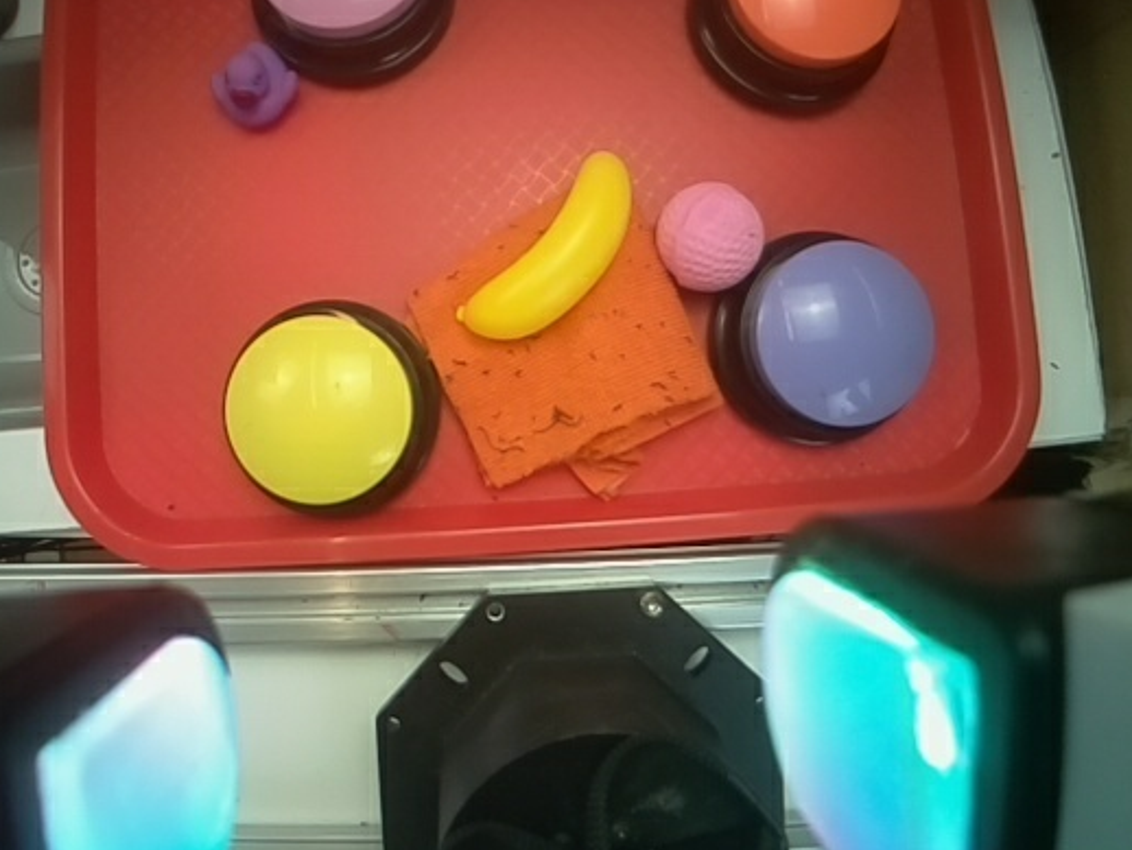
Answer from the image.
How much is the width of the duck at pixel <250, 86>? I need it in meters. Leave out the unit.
0.033
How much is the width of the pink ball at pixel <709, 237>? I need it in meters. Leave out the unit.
0.041
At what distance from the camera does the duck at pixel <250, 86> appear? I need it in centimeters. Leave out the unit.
28.9
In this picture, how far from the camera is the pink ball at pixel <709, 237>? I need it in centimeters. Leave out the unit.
27.1
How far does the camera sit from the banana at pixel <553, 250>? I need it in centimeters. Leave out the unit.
27.1
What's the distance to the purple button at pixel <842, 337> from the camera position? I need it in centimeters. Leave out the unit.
26.9
